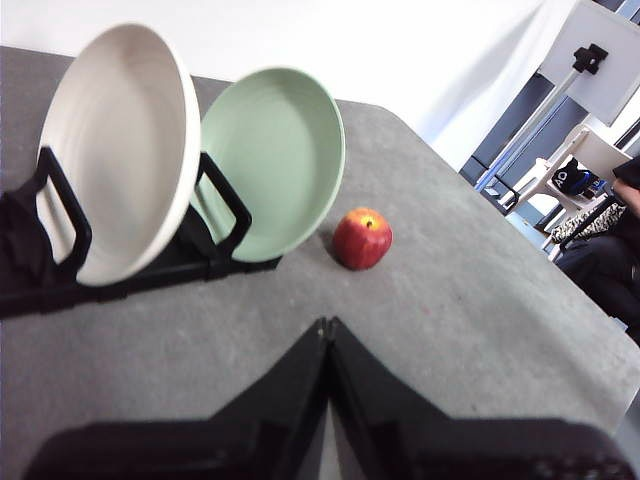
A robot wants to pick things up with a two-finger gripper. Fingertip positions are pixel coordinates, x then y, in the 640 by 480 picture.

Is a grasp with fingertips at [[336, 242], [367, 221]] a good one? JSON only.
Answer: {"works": true}

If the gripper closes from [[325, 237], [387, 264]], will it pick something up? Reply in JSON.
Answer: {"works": false, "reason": "slips"}

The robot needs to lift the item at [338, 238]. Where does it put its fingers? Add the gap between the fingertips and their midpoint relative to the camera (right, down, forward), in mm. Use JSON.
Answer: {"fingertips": [[333, 228], [391, 249]], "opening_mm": 86, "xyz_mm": [46, -2, 583]}

